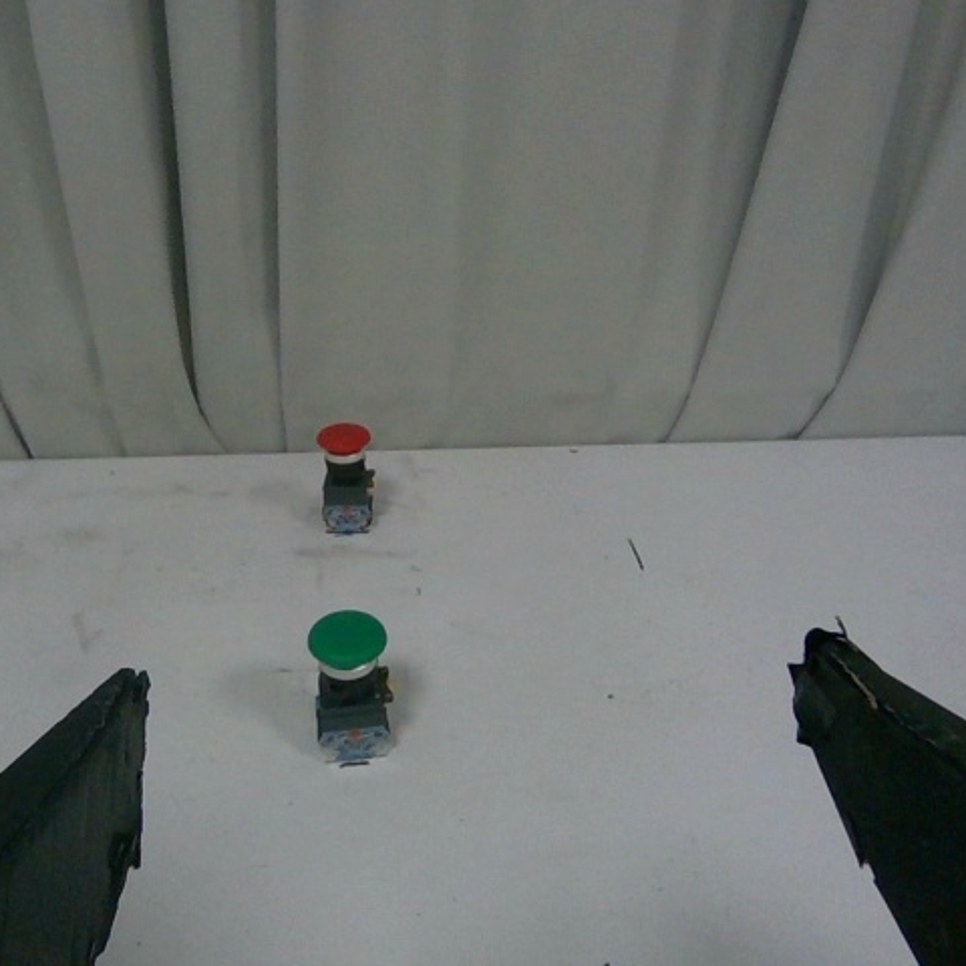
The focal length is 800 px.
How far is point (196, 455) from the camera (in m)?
0.707
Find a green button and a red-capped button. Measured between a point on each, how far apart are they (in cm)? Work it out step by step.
Green button: pixel (347, 638), depth ≈ 37.8 cm
Red-capped button: pixel (343, 437), depth ≈ 56.8 cm
Difference across the image ≈ 10.8 cm
Depth difference = 56.8 - 37.8 = 19.0 cm
Distance = √(difference across the image² + depth difference²) = √(10.8² + 19.0²) = 21.9 cm
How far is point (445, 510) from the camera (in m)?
0.619
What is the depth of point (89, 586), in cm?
55.0
